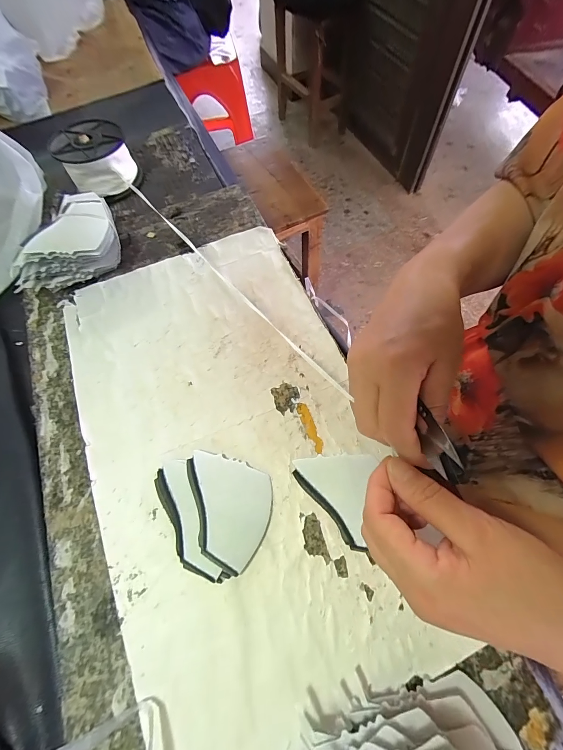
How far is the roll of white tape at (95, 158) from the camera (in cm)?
43.6
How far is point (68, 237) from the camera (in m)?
0.335
